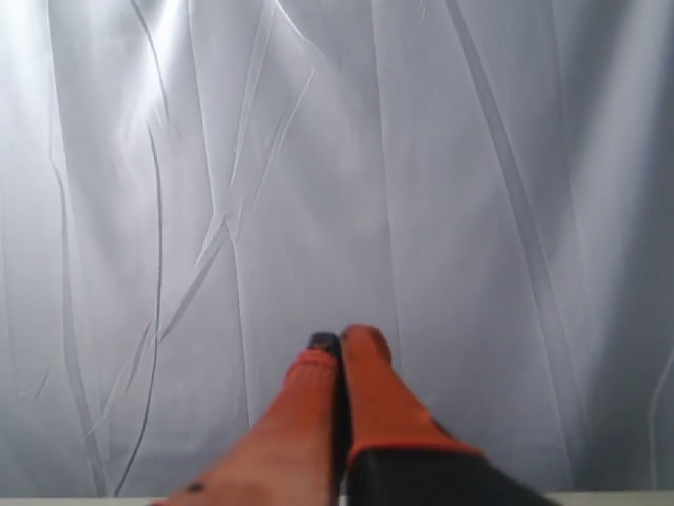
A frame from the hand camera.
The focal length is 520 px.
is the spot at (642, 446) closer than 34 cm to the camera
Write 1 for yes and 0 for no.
0
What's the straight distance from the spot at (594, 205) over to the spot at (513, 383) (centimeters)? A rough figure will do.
27
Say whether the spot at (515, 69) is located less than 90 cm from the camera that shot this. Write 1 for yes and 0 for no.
1
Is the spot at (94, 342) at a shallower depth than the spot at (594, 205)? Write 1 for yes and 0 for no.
0
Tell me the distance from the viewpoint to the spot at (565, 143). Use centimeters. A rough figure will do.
71
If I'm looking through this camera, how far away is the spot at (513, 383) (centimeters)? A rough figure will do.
73
